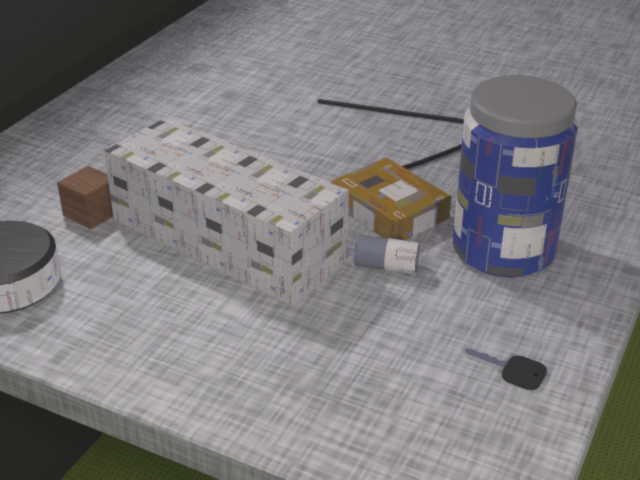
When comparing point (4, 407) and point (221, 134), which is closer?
point (221, 134)

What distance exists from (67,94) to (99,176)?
243 mm

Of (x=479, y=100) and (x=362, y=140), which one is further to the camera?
(x=362, y=140)

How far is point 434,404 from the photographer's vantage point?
0.683 m

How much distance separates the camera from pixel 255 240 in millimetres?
759

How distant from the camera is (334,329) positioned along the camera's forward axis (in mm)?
748

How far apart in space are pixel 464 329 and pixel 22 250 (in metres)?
0.347

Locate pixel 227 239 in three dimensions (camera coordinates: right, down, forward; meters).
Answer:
(-0.073, 0.000, 0.780)

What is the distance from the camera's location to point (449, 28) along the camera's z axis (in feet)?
3.972

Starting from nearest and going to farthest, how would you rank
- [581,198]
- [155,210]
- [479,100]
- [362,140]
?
1. [479,100]
2. [155,210]
3. [581,198]
4. [362,140]

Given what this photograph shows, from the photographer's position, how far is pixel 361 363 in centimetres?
71.7

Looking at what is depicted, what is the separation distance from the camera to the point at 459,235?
806mm

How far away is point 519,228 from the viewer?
2.514 ft

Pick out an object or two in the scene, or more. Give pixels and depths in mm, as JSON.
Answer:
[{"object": "jar", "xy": [514, 174], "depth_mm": 739}, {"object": "box", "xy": [230, 208], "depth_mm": 760}]

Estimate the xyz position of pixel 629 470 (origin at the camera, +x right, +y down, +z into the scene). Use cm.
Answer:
(44.6, 33.2, 142.6)

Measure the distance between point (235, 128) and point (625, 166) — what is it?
15.12 inches

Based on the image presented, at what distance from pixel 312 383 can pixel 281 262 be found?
0.335 ft

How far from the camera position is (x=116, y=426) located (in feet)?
2.257
